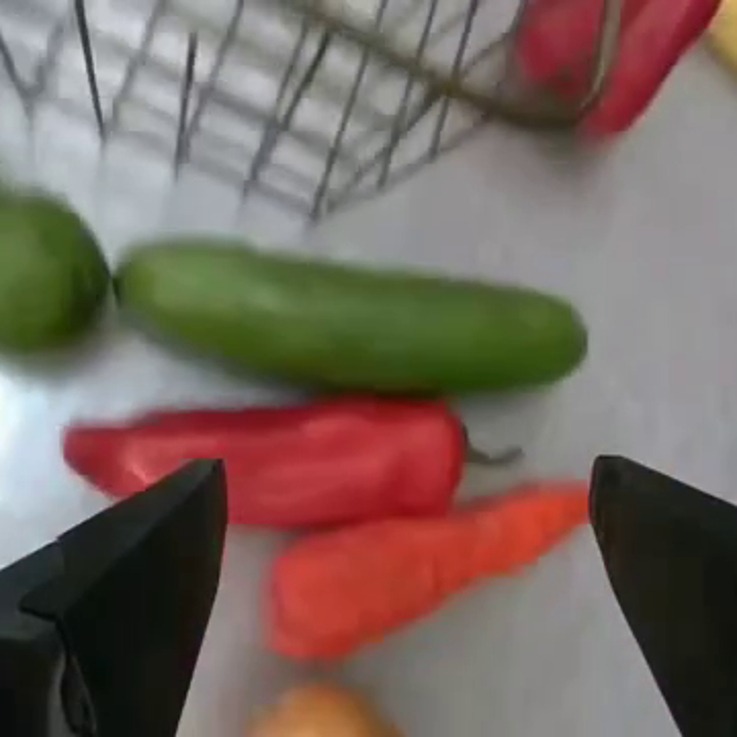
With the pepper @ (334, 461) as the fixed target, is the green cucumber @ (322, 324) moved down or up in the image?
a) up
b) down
b)
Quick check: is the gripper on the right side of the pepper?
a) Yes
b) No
a)
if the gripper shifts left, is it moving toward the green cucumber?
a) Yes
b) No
a)
